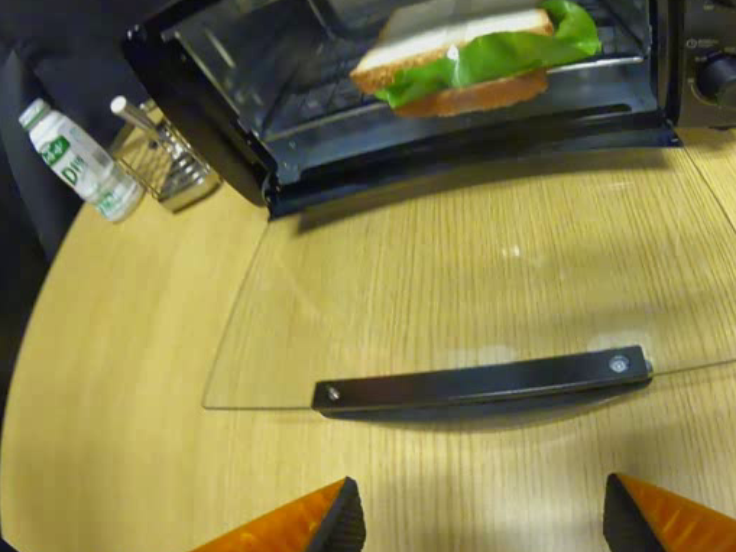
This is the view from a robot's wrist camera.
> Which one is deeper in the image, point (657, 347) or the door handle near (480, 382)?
point (657, 347)
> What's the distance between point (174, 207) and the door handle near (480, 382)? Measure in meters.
0.37 m
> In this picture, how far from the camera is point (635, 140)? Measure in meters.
0.22 m
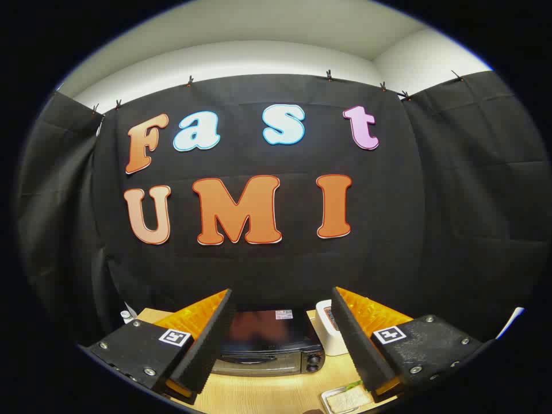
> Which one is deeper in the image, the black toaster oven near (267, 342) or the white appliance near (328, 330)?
the white appliance
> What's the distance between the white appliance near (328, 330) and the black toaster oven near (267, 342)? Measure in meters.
0.17 m
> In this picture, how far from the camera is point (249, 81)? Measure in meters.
0.73 m
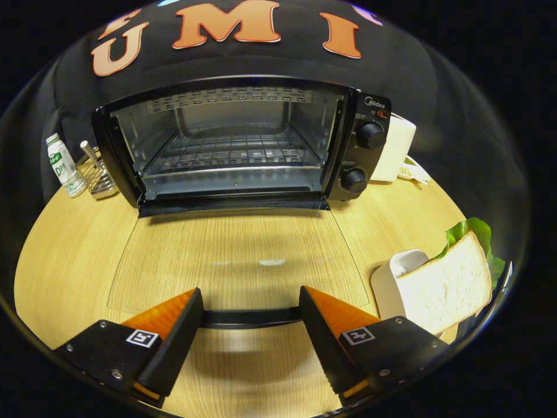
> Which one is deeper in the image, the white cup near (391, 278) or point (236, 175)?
point (236, 175)
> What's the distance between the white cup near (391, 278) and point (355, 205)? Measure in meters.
0.18 m
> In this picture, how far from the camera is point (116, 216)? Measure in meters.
0.23 m
